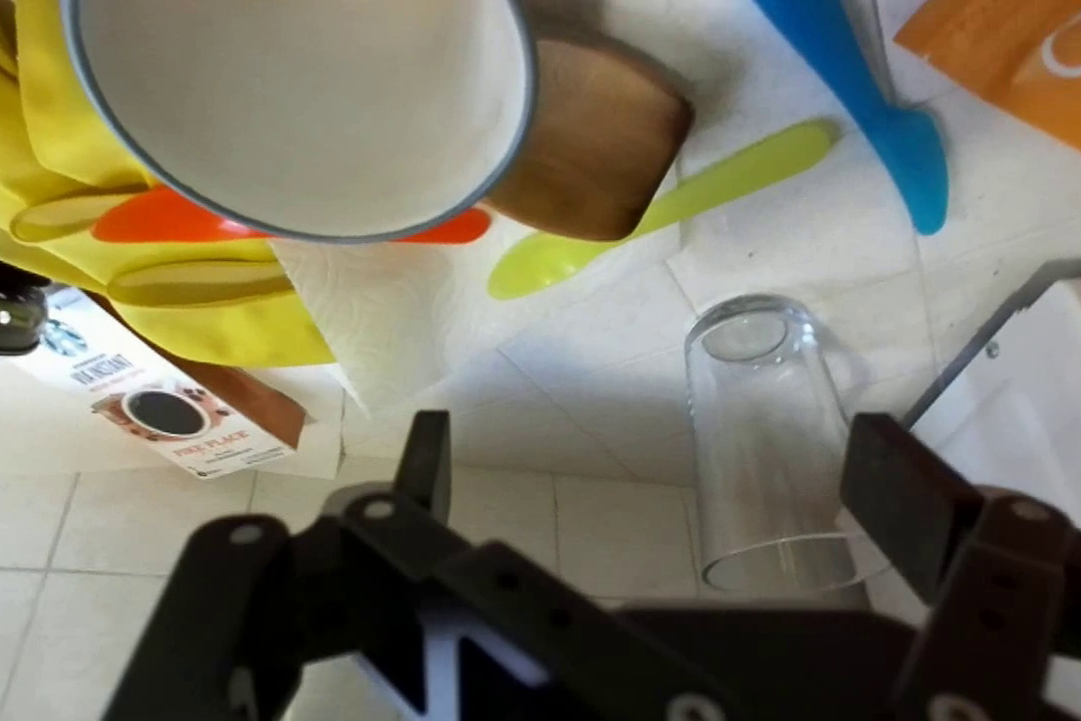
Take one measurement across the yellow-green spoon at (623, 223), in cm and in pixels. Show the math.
Real size ≈ 16.0 cm
Endpoints: (487, 282), (839, 130)
Size in the image = √((839 - 487)² + (282 - 130)²) = 383 px
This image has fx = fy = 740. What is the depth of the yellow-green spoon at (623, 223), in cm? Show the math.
Depth = focal length · real size / size in the image = 740 · 16.0 / 383 = 30.9 cm
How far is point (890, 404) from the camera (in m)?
0.476
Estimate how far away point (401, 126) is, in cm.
18.0
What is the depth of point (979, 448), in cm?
40.0
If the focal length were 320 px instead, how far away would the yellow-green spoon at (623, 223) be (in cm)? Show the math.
Depth = focal length · real size / size in the image = 320 · 16.0 / 383 = 13.4 cm
